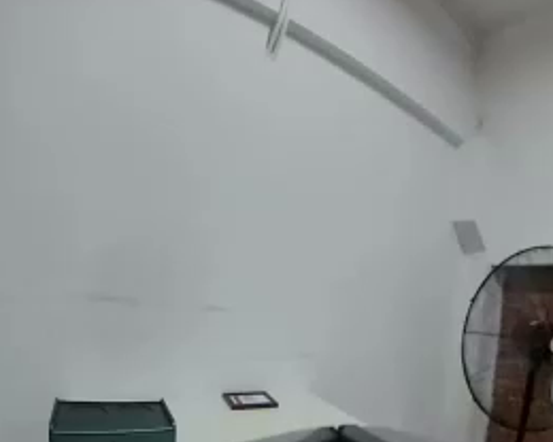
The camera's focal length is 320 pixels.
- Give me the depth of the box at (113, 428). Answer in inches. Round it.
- 19 inches
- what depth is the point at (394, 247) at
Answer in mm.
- 1347 millimeters
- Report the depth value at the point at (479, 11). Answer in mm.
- 1769 millimeters
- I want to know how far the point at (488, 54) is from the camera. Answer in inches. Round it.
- 72 inches
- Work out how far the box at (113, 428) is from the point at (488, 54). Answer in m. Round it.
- 2.67 meters
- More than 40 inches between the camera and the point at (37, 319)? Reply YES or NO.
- NO
